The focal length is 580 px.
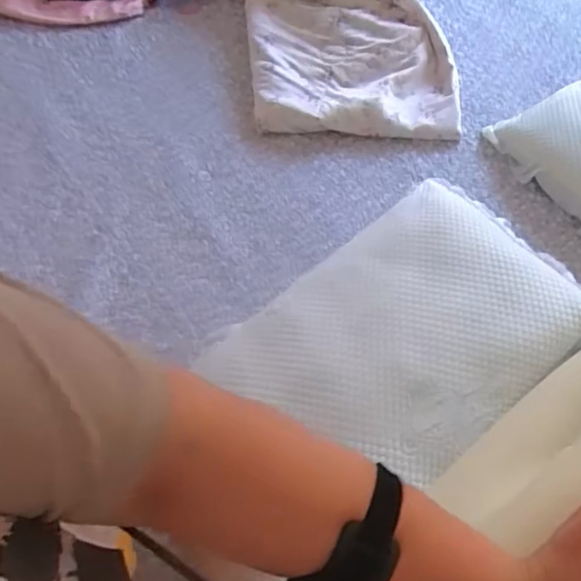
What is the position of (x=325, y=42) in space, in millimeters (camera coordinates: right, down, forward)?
(82, -532, 1207)

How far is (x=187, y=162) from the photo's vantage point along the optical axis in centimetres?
121.8

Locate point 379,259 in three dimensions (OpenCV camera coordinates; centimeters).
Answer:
(15.7, -5.4, 96.3)

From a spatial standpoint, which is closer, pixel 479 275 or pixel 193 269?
pixel 479 275

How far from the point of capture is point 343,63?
1193 millimetres

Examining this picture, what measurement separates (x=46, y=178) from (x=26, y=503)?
1083 mm

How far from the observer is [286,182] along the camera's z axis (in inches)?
45.69

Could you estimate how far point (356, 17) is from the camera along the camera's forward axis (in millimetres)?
1191

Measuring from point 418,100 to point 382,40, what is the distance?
0.480 ft

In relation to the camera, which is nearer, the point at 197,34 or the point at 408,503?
the point at 408,503

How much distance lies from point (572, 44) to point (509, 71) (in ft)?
0.588

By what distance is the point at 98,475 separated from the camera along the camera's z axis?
0.296 metres

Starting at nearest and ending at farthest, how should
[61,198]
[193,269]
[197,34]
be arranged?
[193,269]
[61,198]
[197,34]

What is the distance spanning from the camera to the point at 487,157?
3.617 feet

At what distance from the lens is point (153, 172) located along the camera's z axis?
122.5cm

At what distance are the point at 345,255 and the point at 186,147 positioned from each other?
0.440 metres

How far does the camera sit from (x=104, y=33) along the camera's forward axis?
4.583ft

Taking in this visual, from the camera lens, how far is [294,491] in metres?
0.318

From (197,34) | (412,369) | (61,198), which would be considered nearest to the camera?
(412,369)

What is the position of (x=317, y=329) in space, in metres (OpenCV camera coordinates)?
(0.052, 0.059, 0.937)

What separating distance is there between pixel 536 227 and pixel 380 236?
0.312 m

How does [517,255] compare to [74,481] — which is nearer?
[74,481]

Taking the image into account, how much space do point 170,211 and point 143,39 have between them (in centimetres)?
47.1
